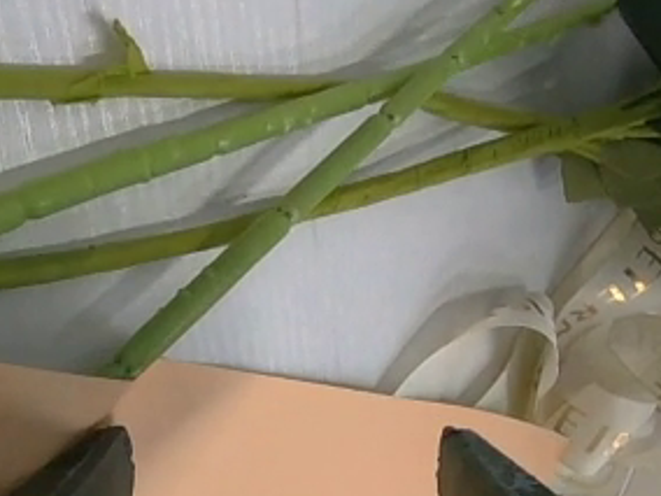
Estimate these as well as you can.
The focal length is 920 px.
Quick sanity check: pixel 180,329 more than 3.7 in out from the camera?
yes
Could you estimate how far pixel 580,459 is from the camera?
26.6 cm
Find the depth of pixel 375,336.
20.2 cm
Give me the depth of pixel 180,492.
16.8 cm
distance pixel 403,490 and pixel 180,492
7.5 cm
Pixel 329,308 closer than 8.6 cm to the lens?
no
